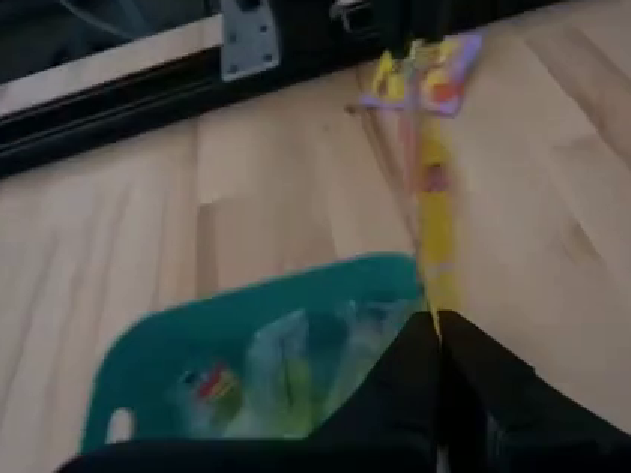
> How far is the spot at pixel (320,45) from where the picture was taken? Measure in cm. Return JSON.
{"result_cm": 41}
> Distance from camera: which is greater, the spot at pixel (84,185) or the spot at pixel (370,335)? Return JSON.
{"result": "spot at pixel (84,185)"}
> Estimate the real-world distance between the spot at pixel (122,20) and the spot at pixel (570,189). Measure in cm. Return JSON.
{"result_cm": 262}
> Depth to the spot at pixel (72,5), please. Measure in cm. Return JSON.
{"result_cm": 243}
